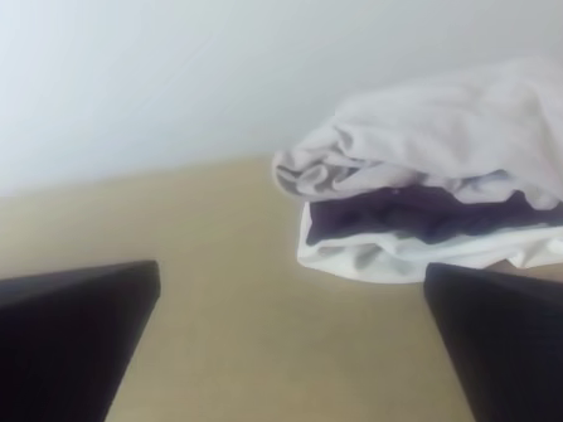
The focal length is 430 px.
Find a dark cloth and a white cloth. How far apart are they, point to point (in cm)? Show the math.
Dark cloth: at (422, 213), depth ~ 30.0 cm
White cloth: at (485, 132), depth ~ 28.2 cm
Gap in the image plane ~ 7.1 cm
Depth gap = 30.0 - 28.2 = 1.8 cm
Distance = sqrt(gap in the image plane**2 + depth gap**2) = sqrt(7.1**2 + 1.8**2) = 7.3 cm
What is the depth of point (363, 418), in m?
0.194
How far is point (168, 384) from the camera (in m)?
0.237
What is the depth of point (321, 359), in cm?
24.1
